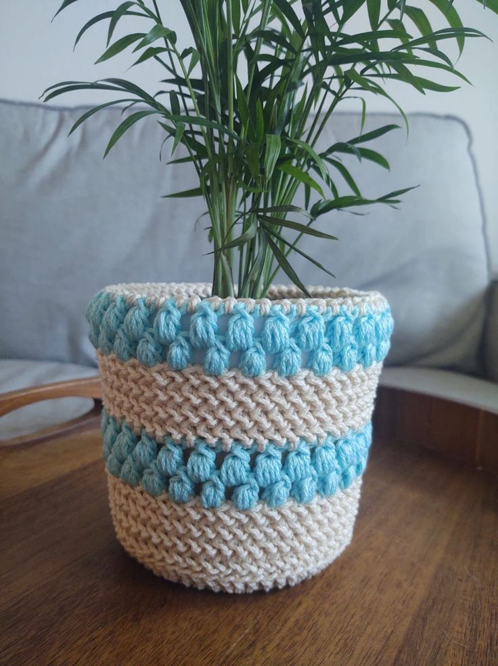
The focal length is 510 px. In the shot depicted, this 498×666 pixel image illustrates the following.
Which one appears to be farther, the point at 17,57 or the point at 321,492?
the point at 17,57

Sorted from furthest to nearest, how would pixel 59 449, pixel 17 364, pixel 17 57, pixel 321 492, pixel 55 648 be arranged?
pixel 17 57 > pixel 17 364 > pixel 59 449 > pixel 321 492 > pixel 55 648

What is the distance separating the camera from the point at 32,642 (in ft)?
1.02

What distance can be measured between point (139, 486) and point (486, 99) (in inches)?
34.9

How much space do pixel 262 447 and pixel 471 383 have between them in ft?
1.64

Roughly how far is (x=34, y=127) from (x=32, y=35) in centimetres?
28

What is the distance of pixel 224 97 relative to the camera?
0.41 m

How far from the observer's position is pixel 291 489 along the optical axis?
0.35 m

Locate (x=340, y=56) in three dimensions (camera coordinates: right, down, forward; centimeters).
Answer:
(6, -19, 35)

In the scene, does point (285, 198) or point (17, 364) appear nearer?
point (285, 198)

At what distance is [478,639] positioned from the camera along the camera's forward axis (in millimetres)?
325

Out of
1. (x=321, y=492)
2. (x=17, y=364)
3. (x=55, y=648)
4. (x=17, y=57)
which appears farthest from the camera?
(x=17, y=57)

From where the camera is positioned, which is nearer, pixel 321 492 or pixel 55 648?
pixel 55 648

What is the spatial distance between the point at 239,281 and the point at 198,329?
130 millimetres

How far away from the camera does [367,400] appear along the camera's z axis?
387 millimetres

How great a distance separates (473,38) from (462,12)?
0.05 metres

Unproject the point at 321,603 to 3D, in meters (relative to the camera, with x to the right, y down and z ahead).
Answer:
(0.05, 0.19, 0.36)

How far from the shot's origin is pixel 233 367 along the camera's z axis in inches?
12.9

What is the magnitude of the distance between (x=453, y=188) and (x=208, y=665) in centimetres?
77

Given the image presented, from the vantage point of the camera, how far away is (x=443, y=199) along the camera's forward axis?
2.69 feet

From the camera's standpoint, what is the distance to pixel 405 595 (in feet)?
1.21

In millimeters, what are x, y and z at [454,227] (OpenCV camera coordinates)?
(331, -169, 821)

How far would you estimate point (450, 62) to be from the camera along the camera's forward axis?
350 millimetres
